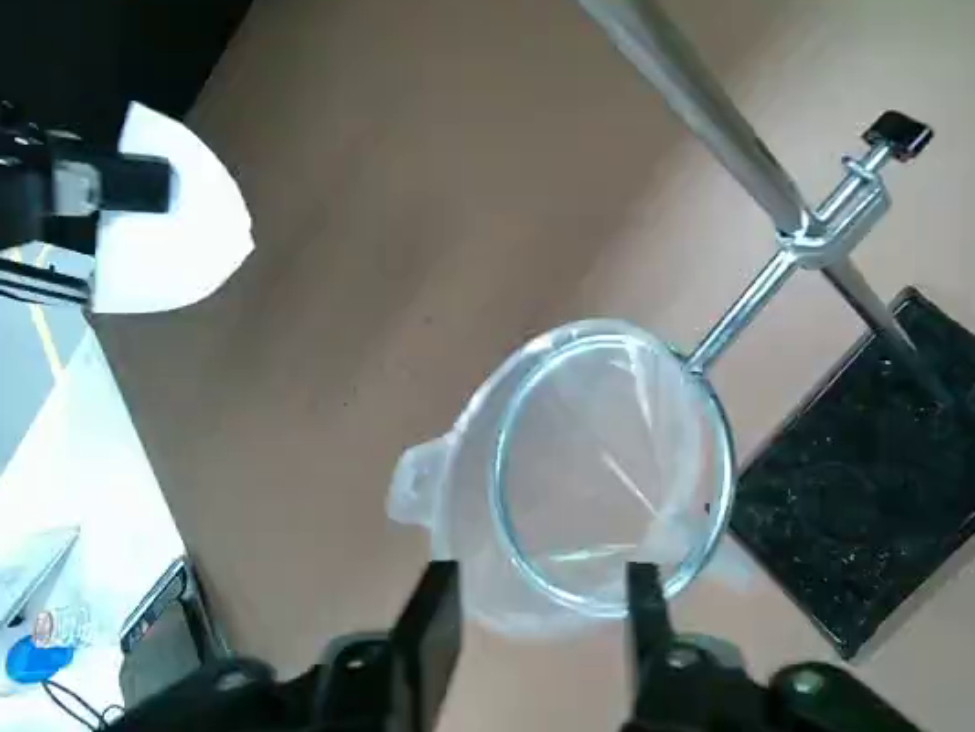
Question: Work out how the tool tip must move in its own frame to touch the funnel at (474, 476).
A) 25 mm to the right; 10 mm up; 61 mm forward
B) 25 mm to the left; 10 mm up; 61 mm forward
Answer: B

